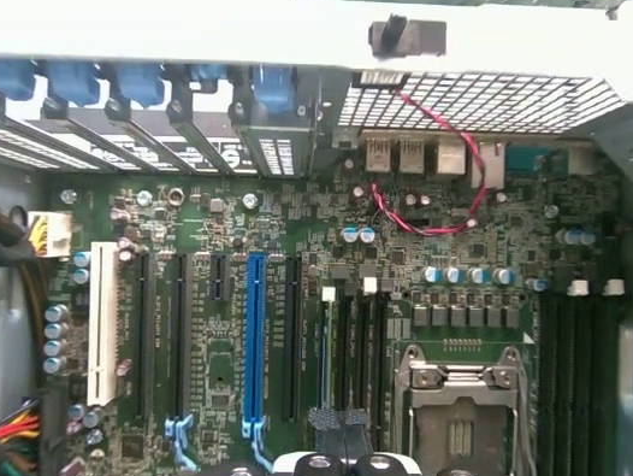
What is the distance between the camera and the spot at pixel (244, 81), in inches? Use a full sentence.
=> The distance from the camera to the spot at pixel (244, 81) is 6.1 in.
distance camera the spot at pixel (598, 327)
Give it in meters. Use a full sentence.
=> Measured from the camera, the spot at pixel (598, 327) is 0.271 m away.
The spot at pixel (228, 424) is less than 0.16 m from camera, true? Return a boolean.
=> False
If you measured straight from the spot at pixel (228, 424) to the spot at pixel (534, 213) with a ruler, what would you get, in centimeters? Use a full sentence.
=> As the crow flies, the spot at pixel (228, 424) to the spot at pixel (534, 213) is 21.3 cm.
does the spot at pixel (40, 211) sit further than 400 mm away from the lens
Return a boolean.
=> False
